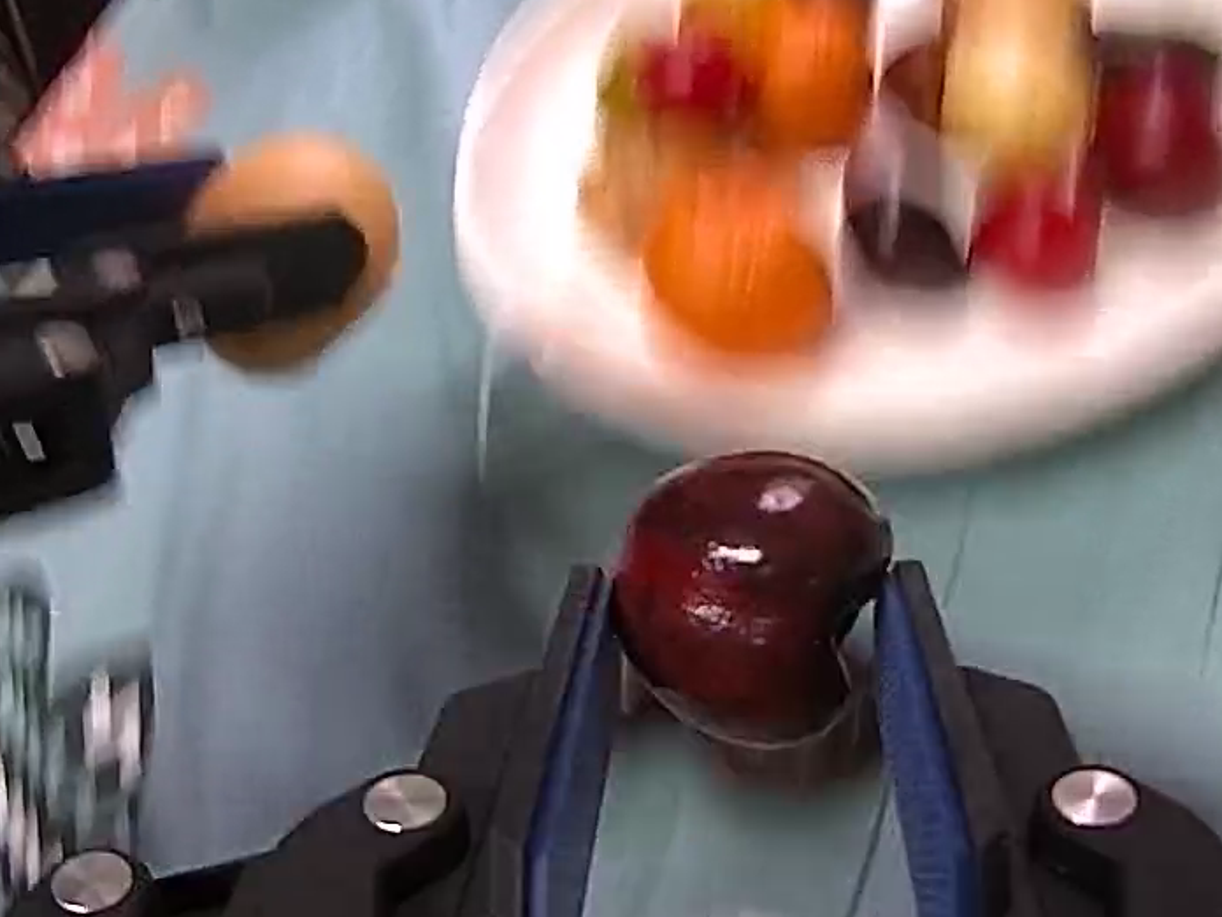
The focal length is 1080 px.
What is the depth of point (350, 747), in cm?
23.7
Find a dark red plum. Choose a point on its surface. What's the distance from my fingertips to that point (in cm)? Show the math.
Where the fingertips would meet: at (762, 623), depth ~ 12.9 cm
Dark red plum: at (748, 610), depth ~ 10.8 cm
Forward = object depth - fingertip depth = 10.8 - 12.9 = -2.1 cm
Right of the fingertips ~ -0.2 cm
Down from the fingertips ~ -0.7 cm
Distance = sqrt(forward**2 + right**2 + down**2) = sqrt((-2.1)**2 + (-0.2)**2 + (-0.7)**2) = 2.2 cm
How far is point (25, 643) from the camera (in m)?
0.280
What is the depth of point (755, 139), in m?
0.291
